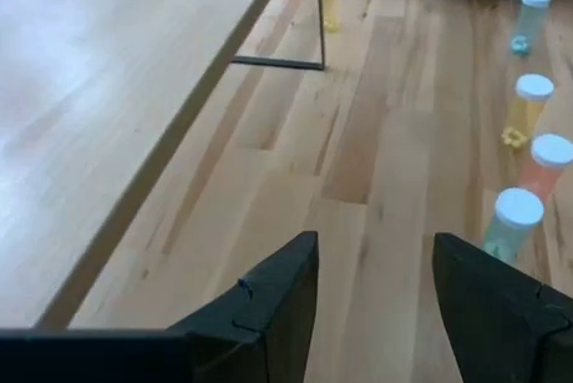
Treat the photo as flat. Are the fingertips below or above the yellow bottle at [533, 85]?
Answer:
Below.
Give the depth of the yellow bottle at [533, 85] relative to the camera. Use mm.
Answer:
308 millimetres.
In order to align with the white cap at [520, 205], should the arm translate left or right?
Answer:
Right.
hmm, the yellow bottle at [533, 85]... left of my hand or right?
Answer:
Right.
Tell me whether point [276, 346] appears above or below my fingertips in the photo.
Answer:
Below.
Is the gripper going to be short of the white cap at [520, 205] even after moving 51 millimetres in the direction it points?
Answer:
Yep.
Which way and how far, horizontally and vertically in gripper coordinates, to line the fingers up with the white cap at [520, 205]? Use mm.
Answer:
Right 92 millimetres / down 39 millimetres.
